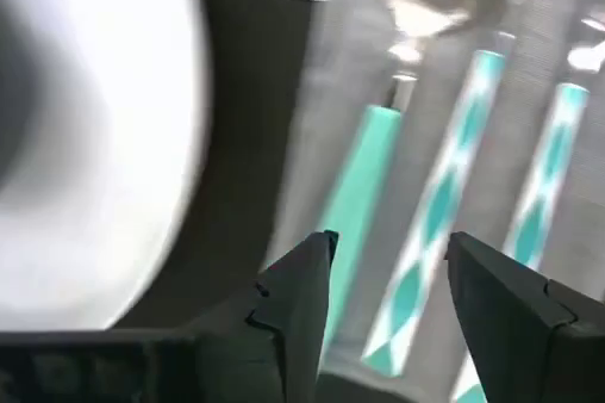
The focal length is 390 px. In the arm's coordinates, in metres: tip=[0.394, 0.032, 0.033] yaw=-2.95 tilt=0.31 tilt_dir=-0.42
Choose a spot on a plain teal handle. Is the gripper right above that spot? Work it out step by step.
Plain teal handle: pixel (347, 217)
Where the gripper would land: (413, 222)
Offset right in the image ≈ -0.024 m
Offset up in the image ≈ 0.001 m
Image right, in the arm's axes = (cos(yaw), sin(yaw)) = (cos(-2.95), sin(-2.95)) = (-0.982, -0.190)
Image up, in the arm's axes = (-sin(yaw), cos(yaw)) = (0.190, -0.982)
Move = offset right × image right + offset up × image up = -0.024 × (-0.982, -0.190) + 0.001 × (0.190, -0.982) = (0.024, 0.004) m
Goal = tip + move = (0.394, 0.032) + (0.024, 0.004) = (0.418, 0.036) m
Length of the move = √(0.024² + 0.004²) = 0.024 m
Lined up (within 0.02 m)? 0.024 ≥ 0.02, so no
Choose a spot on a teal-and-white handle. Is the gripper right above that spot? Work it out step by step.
Teal-and-white handle: pixel (400, 311)
Where the gripper would land: (413, 222)
Offset right in the image ≈ -0.003 m
Offset up in the image ≈ -0.035 m
Image right, in the arm's axes = (cos(yaw), sin(yaw)) = (cos(-2.95), sin(-2.95)) = (-0.982, -0.190)
Image up, in the arm's axes = (-sin(yaw), cos(yaw)) = (0.190, -0.982)
Move = offset right × image right + offset up × image up = -0.003 × (-0.982, -0.190) + (-0.035) × (0.190, -0.982) = (-0.004, 0.035) m
Goal = tip + move = (0.394, 0.032) + (-0.004, 0.035) = (0.390, 0.067) m
Length of the move = √((-0.004)² + 0.035²) = 0.035 m
Lined up (within 0.02 m)? 0.035 ≥ 0.02, so no
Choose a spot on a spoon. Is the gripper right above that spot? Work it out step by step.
Spoon: pixel (437, 2)
Where the gripper would land: (413, 222)
Offset right in the image ≈ 0.007 m
Offset up in the image ≈ 0.076 m
Image right, in the arm's axes = (cos(yaw), sin(yaw)) = (cos(-2.95), sin(-2.95)) = (-0.982, -0.190)
Image up, in the arm's axes = (-sin(yaw), cos(yaw)) = (0.190, -0.982)
Move = offset right × image right + offset up × image up = 0.007 × (-0.982, -0.190) + 0.076 × (0.190, -0.982) = (0.008, -0.076) m
Goal = tip + move = (0.394, 0.032) + (0.008, -0.076) = (0.402, -0.044) m
Length of the move = √(0.008² + (-0.076)²) = 0.076 m
Lined up (within 0.02 m)? 0.076 ≥ 0.02, so no
